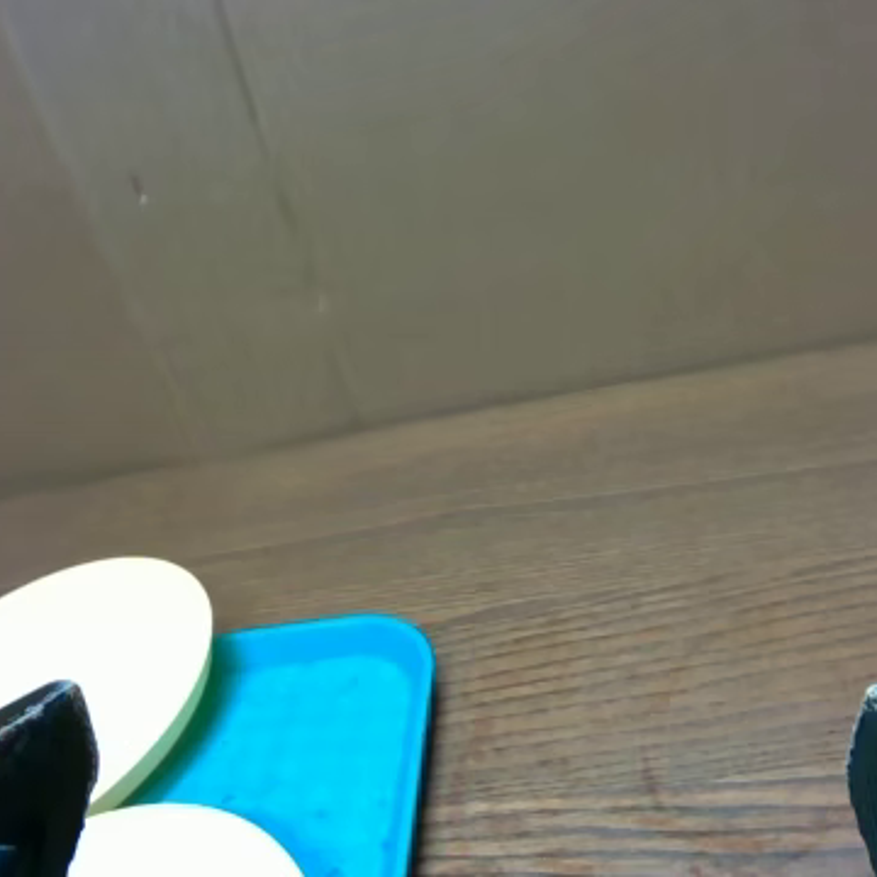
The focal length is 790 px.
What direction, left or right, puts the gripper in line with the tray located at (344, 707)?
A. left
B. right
A.
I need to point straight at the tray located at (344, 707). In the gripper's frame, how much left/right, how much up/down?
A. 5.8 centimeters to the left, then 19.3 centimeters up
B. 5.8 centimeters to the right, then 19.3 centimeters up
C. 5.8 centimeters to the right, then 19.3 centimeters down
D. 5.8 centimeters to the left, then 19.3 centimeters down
D.
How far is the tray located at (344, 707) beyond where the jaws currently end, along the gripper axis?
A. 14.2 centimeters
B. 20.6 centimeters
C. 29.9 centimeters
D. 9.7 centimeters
B.
